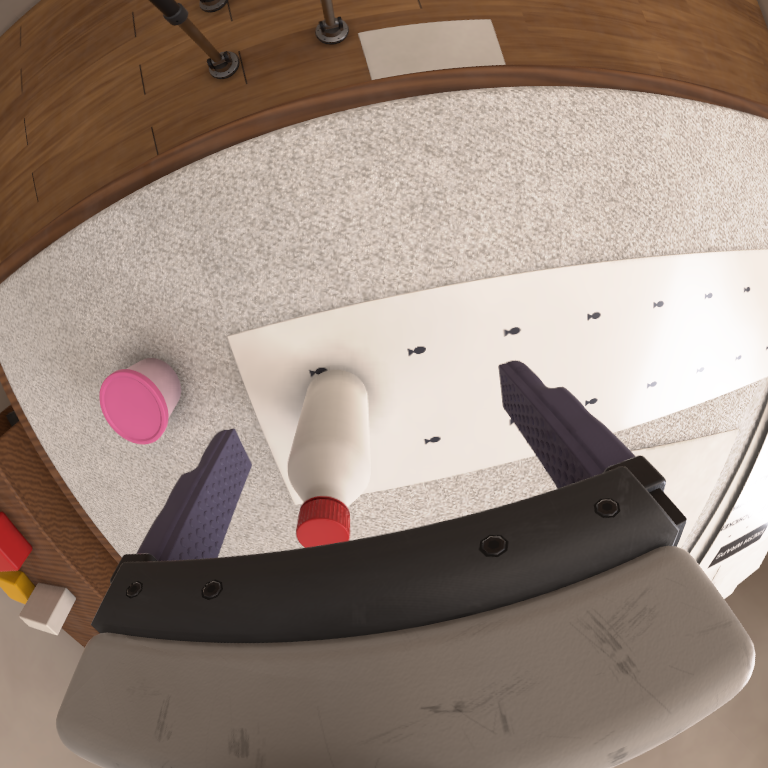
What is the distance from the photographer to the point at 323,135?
1.068ft

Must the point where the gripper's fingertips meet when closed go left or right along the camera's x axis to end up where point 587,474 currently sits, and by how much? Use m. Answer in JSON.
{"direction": "right", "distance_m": 0.055}

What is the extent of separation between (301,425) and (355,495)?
0.275 feet

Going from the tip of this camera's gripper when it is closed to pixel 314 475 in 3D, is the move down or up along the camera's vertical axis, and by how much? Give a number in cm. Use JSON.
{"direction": "down", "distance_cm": 5.6}

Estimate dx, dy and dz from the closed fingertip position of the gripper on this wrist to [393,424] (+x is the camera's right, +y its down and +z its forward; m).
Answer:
(0.018, 0.036, 0.316)

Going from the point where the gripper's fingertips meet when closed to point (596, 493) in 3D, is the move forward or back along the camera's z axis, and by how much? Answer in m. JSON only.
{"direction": "back", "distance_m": 0.094}

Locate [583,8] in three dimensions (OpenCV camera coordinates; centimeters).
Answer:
(68.6, -129.0, 70.7)

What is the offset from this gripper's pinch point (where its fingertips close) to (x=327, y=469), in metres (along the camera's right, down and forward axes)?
(-0.037, 0.051, 0.131)

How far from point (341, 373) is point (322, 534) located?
0.208m

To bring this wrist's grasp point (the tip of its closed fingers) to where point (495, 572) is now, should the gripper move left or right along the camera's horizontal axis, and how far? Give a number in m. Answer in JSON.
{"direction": "right", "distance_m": 0.023}

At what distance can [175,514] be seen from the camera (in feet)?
0.331

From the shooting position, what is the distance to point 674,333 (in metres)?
0.436

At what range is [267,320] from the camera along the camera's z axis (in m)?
0.406

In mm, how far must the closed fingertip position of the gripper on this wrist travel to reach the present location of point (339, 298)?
274

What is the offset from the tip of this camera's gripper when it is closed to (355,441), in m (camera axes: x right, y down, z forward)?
(-0.017, 0.034, 0.159)

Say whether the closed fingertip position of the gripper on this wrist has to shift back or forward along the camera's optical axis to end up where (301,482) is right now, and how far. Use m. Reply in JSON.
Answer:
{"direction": "forward", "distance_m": 0.133}

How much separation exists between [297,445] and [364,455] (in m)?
0.056

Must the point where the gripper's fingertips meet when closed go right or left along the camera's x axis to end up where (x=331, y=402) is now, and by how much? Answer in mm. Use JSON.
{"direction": "left", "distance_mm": 43}

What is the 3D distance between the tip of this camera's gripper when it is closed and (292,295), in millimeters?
283

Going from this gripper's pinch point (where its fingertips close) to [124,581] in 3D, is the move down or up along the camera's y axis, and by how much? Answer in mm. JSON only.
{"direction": "down", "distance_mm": 29}
